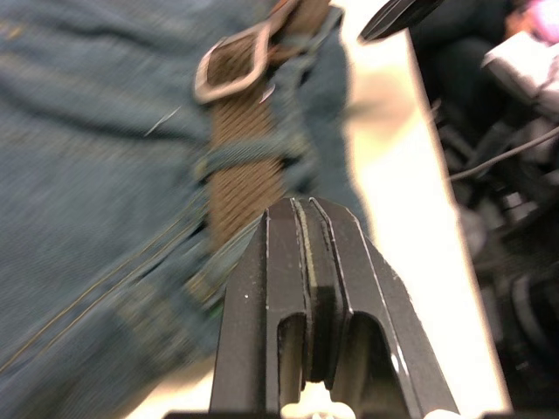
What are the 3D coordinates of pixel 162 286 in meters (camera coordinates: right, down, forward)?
(-0.047, 0.033, 0.141)

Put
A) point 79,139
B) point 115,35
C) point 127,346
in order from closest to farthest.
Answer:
point 127,346, point 79,139, point 115,35

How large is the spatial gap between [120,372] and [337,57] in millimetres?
235

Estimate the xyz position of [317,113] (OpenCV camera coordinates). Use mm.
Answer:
(26, -59, 226)

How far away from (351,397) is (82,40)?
26.7 cm

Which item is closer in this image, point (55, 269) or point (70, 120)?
point (55, 269)

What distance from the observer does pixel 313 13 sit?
251 mm

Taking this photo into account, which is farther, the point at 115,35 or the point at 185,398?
the point at 115,35

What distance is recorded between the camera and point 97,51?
0.760 ft

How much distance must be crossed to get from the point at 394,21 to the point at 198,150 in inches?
5.81

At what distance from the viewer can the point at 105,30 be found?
24.5 centimetres

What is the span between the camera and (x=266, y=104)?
0.20 metres

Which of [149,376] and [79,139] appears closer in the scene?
[149,376]

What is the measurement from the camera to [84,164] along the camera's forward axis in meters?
0.18

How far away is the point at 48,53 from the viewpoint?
21.6 cm

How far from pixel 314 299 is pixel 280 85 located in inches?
6.93

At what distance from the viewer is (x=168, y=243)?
0.15 m

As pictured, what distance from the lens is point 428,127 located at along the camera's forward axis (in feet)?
0.98

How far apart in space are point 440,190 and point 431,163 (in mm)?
26

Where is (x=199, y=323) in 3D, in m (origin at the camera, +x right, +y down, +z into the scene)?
(-0.031, 0.047, 0.137)

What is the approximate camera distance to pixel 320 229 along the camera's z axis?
72 mm

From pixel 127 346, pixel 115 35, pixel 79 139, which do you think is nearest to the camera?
pixel 127 346
